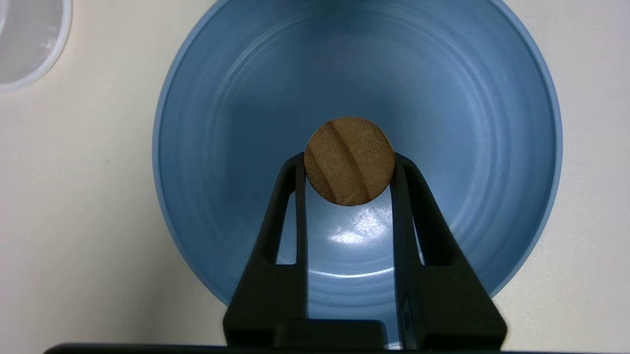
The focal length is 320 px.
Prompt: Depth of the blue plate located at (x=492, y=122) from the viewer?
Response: 171 mm.

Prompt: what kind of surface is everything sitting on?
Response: a plain, pale off-white surface

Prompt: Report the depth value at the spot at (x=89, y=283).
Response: 203 mm.

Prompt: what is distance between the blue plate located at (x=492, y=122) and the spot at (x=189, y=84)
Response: 160 mm.

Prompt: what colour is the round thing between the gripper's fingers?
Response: brown, with a darker stripe

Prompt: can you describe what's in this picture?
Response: a black gripper is holding a round brown wooden-looking piece over a round blue dish, with part of a clear or whitish container in the top left corner.

